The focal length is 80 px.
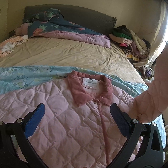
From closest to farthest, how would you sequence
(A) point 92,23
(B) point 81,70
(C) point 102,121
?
(C) point 102,121 < (B) point 81,70 < (A) point 92,23

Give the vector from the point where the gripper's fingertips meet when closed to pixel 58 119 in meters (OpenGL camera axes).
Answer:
(-0.074, -0.090, -0.116)

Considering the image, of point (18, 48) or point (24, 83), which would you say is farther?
point (18, 48)

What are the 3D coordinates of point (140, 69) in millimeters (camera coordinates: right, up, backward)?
(1164, 285, -1317)

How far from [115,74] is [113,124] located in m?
0.421

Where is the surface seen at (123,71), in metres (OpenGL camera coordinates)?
(0.379, 0.112, -0.680)

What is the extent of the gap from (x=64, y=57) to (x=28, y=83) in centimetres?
34.1

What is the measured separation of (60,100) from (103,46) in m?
0.989

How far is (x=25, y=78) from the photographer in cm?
33.0

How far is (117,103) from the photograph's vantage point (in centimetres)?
36.4

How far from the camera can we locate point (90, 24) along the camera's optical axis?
1340 millimetres

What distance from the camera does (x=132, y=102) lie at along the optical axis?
1.282 ft

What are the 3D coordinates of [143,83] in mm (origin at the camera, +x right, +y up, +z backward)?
(628, 6, -669)

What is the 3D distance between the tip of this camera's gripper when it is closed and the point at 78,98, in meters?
0.191

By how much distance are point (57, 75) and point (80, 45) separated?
61.1 cm

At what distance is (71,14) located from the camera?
1148 mm

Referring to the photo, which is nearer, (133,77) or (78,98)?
(78,98)

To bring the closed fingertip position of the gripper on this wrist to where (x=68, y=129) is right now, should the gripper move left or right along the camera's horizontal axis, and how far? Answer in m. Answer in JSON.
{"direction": "left", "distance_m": 0.038}

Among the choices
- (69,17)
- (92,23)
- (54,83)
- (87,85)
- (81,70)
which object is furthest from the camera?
(92,23)

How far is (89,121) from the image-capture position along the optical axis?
274 mm

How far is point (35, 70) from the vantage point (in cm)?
38.0

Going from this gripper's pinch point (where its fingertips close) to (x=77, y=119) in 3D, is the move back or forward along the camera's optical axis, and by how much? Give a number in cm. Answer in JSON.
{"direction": "forward", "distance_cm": 13.7}

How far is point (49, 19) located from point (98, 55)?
0.916 metres

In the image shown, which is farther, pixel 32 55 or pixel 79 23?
pixel 79 23

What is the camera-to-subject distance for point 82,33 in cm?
92.9

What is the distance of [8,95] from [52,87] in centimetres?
20.4

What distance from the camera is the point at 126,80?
0.590m
